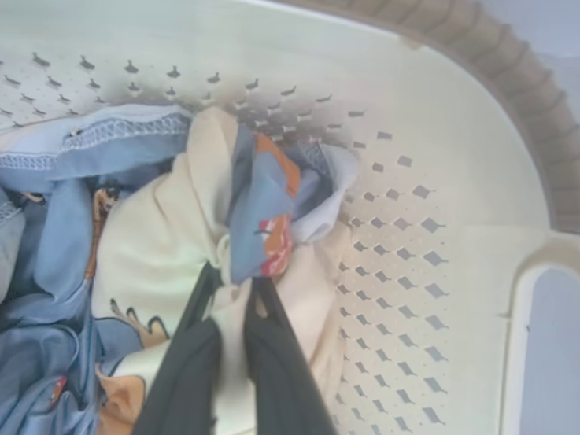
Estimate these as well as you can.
what is the distance from camera to the spot at pixel 57,300 minus the distance to the spot at pixel 310,101
(Unit: millimeters) No need to be exact.

around 21 millimeters

How far is the spot at pixel 71,198 from the spot at pixel 310,101 in millimeters? No need to be exact.

around 95 millimeters

70 millimeters — is the spot at pixel 389,48 closer than that to the camera? Answer yes or no.

no

Distance between the spot at pixel 57,300 and the spot at pixel 389,48 please
(Unit: millimeters) No need to be exact.

around 145 millimeters

With the spot at pixel 71,198 as zero, what's the depth of the spot at pixel 567,362 in millimeters? No need to be exact.

around 178 millimeters

What depth would a depth sensor at the camera report for the spot at pixel 521,244 in millimeters? No need to be exact.

around 118 millimeters

